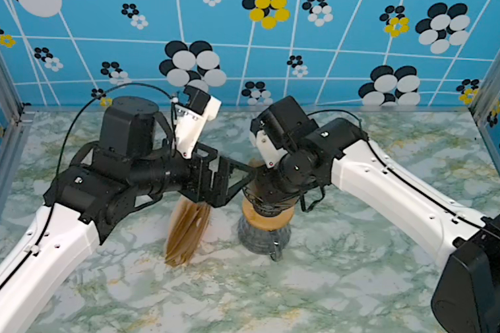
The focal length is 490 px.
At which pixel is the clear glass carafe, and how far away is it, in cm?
(273, 242), 90.1 cm
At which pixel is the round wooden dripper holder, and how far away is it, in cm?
(268, 223), 90.4 cm
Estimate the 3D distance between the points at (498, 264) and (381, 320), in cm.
39.3
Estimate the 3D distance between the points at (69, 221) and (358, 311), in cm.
61.8
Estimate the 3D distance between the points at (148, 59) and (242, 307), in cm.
61.7
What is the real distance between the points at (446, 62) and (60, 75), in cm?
93.5
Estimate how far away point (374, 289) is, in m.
0.927
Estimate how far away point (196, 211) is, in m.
0.947
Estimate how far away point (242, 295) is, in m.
0.924
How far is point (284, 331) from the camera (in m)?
0.879
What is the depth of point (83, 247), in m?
0.514
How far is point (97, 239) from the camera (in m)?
0.532
